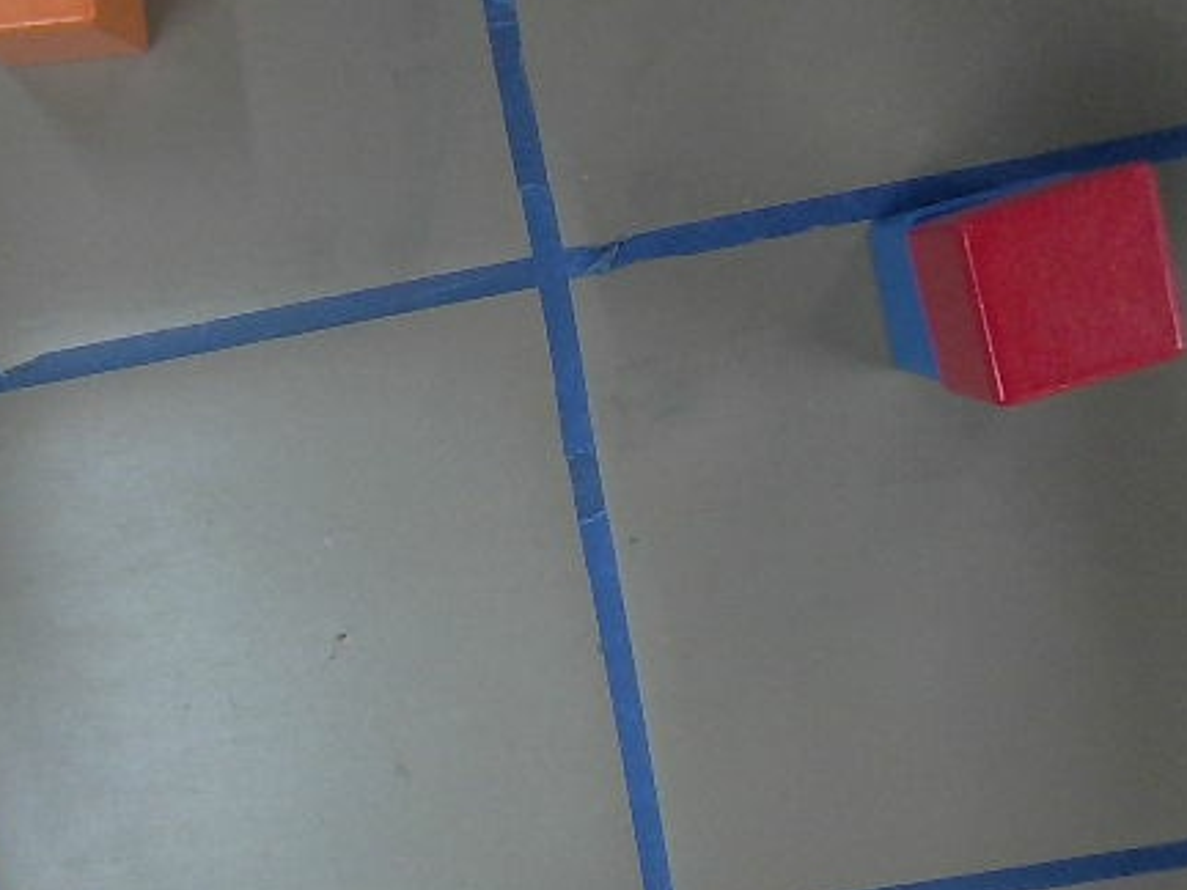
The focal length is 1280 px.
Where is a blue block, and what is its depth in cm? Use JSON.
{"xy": [899, 295], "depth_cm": 39.0}
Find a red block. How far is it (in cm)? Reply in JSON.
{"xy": [1053, 284], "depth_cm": 32.0}
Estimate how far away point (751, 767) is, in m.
0.45
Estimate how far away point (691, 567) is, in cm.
43.5
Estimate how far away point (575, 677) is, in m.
0.44
